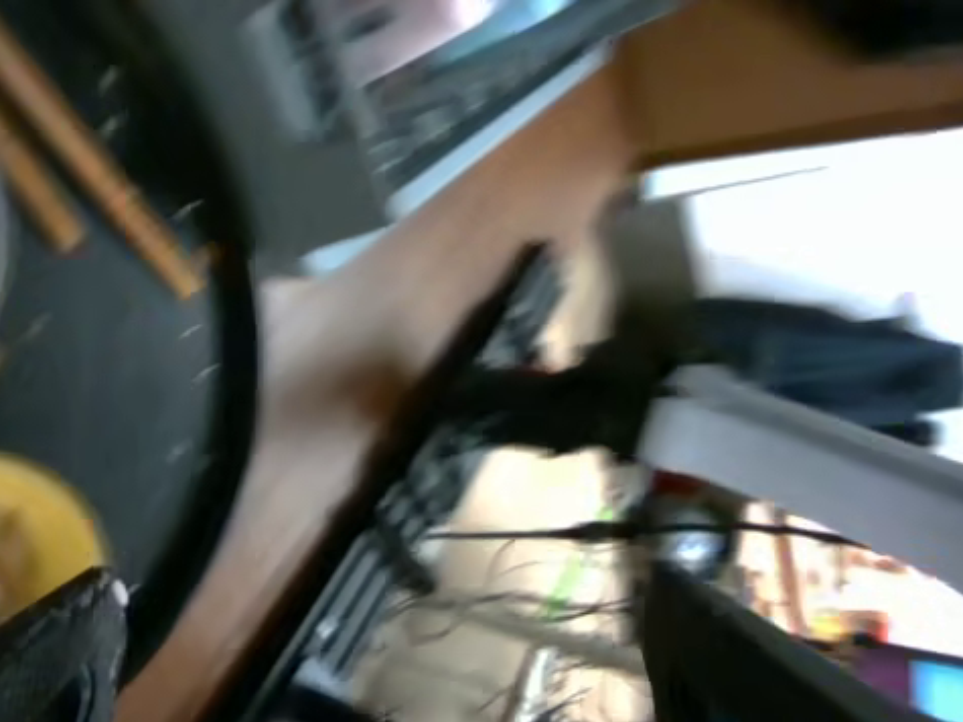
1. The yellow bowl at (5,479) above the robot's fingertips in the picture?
yes
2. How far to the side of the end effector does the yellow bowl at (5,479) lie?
14.5 centimetres to the left
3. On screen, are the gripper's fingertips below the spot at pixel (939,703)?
no
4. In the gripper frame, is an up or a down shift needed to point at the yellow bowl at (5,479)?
down
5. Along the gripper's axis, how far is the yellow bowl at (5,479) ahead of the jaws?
13.3 centimetres
